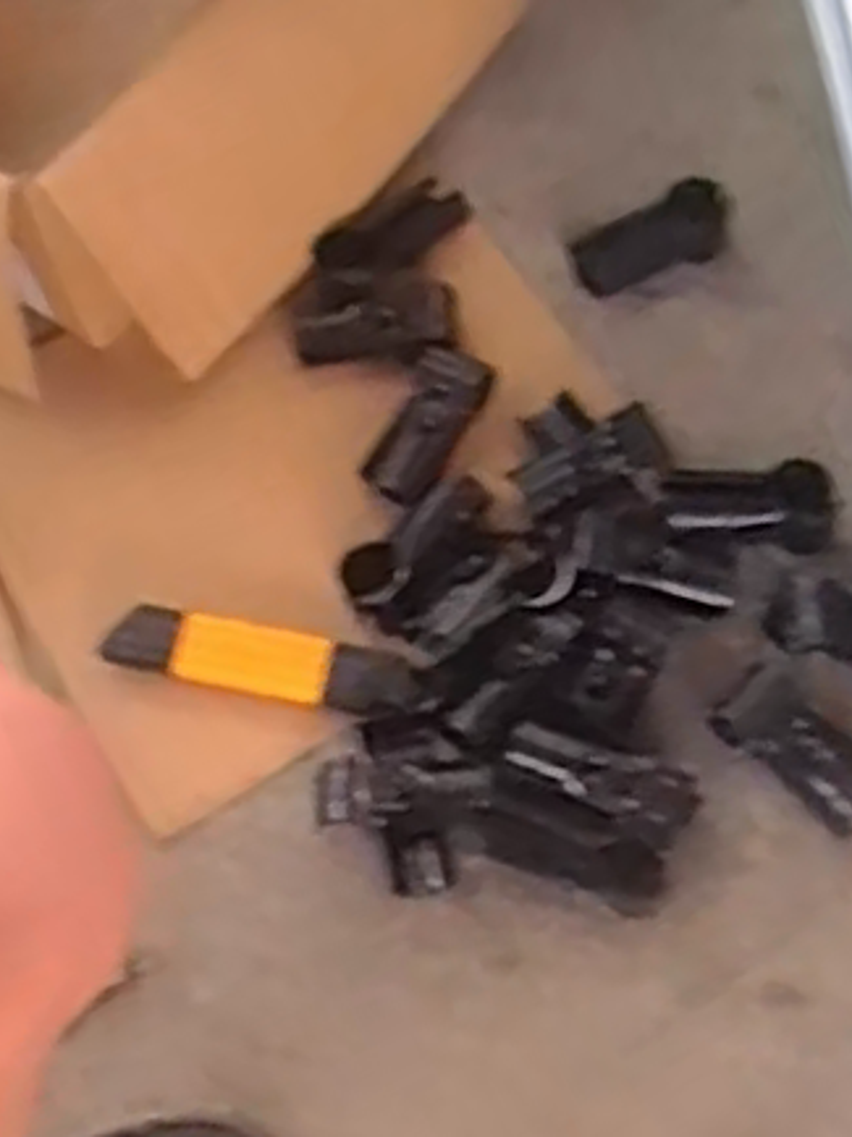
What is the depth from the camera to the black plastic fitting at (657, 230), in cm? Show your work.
Edge pixels: (578, 279), (728, 204)
Actual size parallel to the image plane ~ 8.3 cm
Size in the image = sqrt((728 - 578)**2 + (279 - 204)**2) = 168 px
Focal length ~ 1600 px
Depth = focal length * actual size / size in the image = 1600 * 8.3 / 168 = 79.0 cm
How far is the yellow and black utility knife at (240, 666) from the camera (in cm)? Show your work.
Edge pixels: (110, 630), (418, 693)
Actual size parallel to the image plane ~ 14.2 cm
Size in the image = sqrt((418 - 110)**2 + (693 - 630)**2) = 314 px
Depth = focal length * actual size / size in the image = 1600 * 14.2 / 314 = 72.4 cm
